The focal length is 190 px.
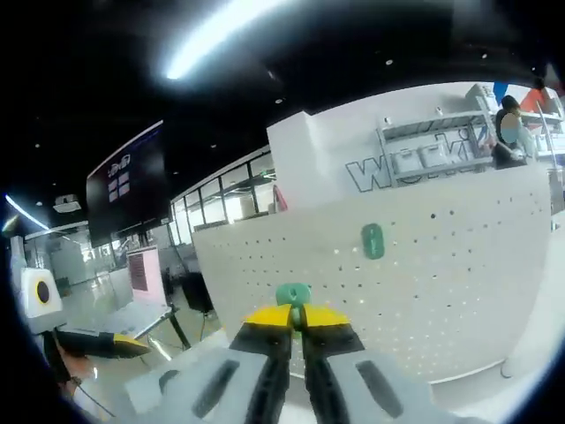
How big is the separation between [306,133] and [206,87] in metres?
1.592

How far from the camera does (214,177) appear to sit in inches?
187.40

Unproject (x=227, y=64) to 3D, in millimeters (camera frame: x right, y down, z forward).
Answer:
(-722, -1643, 1422)

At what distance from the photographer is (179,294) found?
3.005 m

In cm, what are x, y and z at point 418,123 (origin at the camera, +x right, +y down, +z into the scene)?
(138.7, -105.1, 156.2)

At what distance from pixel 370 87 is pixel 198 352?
311.7cm

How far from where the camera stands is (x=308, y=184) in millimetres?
2681

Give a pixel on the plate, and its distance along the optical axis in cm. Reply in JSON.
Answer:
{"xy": [441, 283], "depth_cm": 17.2}

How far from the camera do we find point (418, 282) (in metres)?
0.188

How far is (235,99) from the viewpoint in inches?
81.01

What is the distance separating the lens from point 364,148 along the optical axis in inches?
95.80

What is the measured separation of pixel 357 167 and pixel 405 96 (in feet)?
4.558

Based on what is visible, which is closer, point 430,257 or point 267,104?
point 430,257

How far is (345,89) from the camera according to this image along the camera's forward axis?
6.993 ft

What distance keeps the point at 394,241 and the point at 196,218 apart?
20.386ft

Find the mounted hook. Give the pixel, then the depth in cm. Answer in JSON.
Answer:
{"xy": [373, 241], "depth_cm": 21.2}

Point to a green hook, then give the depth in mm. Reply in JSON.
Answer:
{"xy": [293, 293], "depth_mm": 120}

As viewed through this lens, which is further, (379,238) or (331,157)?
(331,157)

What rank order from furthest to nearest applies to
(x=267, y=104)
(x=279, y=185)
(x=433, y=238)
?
(x=279, y=185) > (x=267, y=104) > (x=433, y=238)

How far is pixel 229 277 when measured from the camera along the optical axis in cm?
35.3
